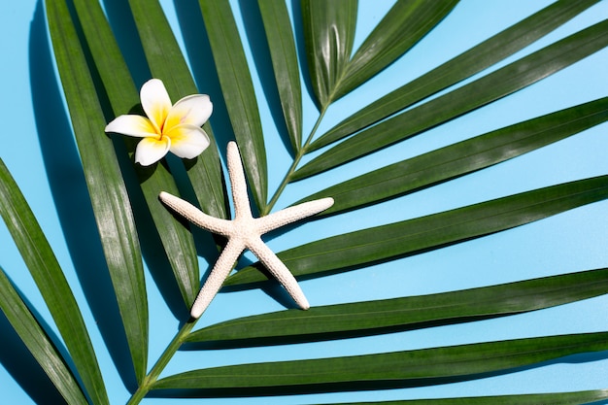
1. is the camera less than 0.38 m away from the starfish at (245, 235)
Return a boolean.
False
2. Say the depth of the surface at (372, 53). [metres]
I'd estimate 0.82 m.
3. Give me the range from the camera to the plumeria flower at (166, 124). [metres]
Around 0.77 m.
4. Does the starfish arm at (217, 277) fall at a range of less than 0.5 m from the camera? Return a boolean.
False
